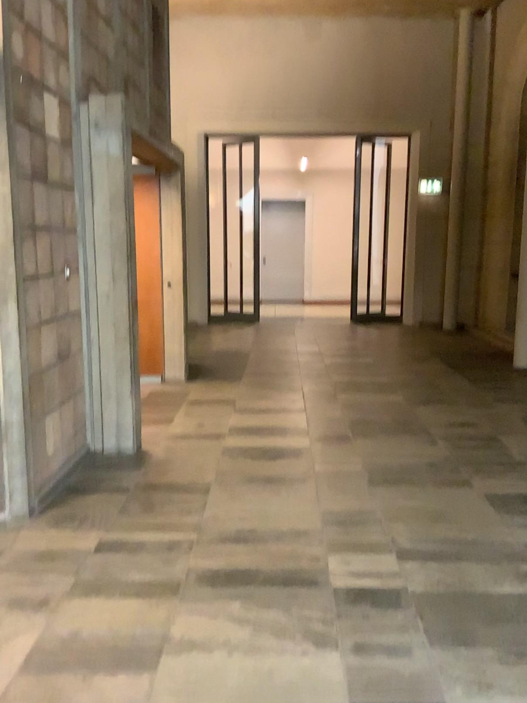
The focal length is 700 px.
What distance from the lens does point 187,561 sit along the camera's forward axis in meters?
3.03

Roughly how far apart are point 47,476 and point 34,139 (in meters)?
1.77

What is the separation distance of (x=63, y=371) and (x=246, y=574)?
1786mm

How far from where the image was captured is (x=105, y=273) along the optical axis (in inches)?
176

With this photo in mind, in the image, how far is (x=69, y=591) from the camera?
2780mm

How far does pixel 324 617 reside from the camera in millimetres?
2569

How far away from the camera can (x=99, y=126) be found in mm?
4419

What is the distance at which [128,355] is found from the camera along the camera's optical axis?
457cm

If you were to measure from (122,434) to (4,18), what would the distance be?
2.48m

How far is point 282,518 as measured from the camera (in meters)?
3.50

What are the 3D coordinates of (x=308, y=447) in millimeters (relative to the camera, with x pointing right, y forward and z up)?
(306, 4706, -648)

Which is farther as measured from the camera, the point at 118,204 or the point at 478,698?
the point at 118,204

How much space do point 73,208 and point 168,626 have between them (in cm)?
266

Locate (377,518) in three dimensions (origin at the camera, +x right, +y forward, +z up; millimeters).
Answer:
(575, 3495, -846)

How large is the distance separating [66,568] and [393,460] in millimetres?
2228

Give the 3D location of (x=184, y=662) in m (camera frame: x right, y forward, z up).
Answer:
(-0.26, 2.29, -1.03)

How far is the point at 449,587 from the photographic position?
2.79m

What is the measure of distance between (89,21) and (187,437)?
2.83m

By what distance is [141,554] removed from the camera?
3.10 meters
